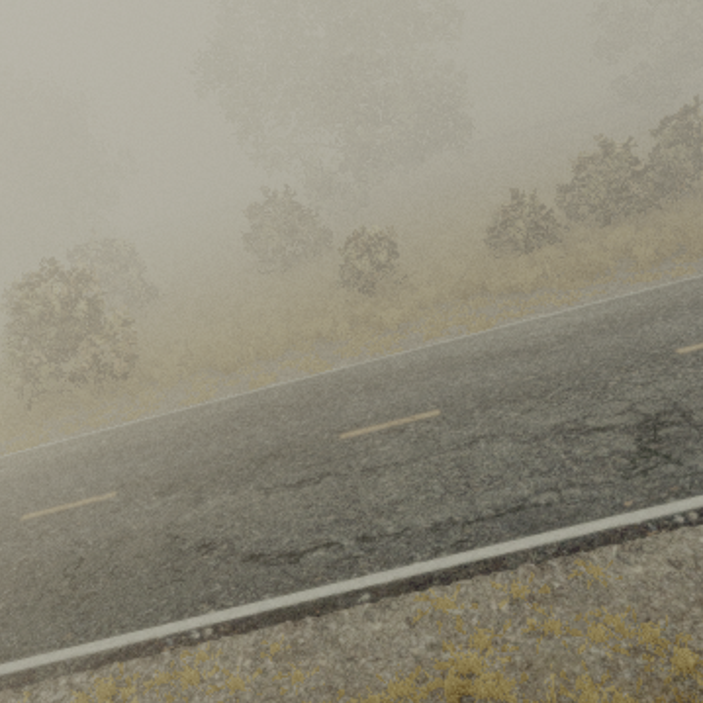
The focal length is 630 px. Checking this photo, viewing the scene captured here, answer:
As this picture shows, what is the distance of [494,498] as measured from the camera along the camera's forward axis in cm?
833

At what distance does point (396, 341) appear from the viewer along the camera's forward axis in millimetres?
15467

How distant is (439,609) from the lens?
6925 millimetres

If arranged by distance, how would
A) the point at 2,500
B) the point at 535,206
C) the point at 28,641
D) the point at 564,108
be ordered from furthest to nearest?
1. the point at 564,108
2. the point at 535,206
3. the point at 2,500
4. the point at 28,641

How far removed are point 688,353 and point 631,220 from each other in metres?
10.6

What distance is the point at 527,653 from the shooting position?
6178mm

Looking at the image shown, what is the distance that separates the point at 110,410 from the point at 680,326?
12773mm

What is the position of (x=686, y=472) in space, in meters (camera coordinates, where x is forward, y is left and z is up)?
(8.03, -4.15, -1.54)

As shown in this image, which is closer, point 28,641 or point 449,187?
point 28,641

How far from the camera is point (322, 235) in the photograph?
25.7 m

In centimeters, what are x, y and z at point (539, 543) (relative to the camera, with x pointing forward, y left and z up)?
(742, -220, -229)

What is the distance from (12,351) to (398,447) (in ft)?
38.4

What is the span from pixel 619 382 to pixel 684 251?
823 centimetres

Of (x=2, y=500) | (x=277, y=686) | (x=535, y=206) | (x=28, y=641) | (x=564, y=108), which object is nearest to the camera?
(x=277, y=686)

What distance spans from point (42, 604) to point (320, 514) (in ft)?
13.3

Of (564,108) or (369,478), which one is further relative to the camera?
(564,108)

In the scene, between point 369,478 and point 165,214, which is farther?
point 165,214

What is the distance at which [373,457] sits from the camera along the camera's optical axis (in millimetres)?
9912

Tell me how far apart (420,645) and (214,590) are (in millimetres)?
2787
